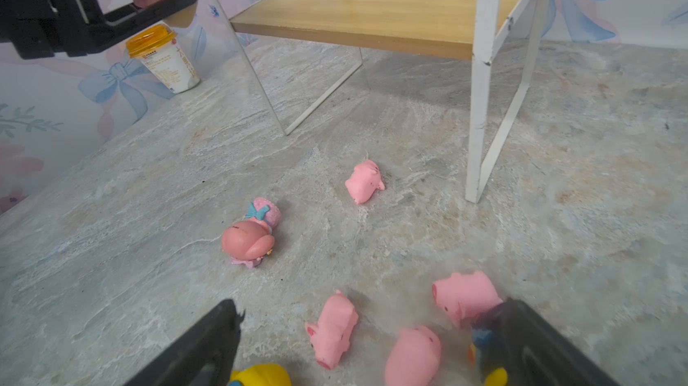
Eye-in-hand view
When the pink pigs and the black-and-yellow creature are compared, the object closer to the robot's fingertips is the black-and-yellow creature.
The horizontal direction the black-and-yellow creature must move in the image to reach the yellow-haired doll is left.
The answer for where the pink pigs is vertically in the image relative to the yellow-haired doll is up.
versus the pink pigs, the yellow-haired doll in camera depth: closer
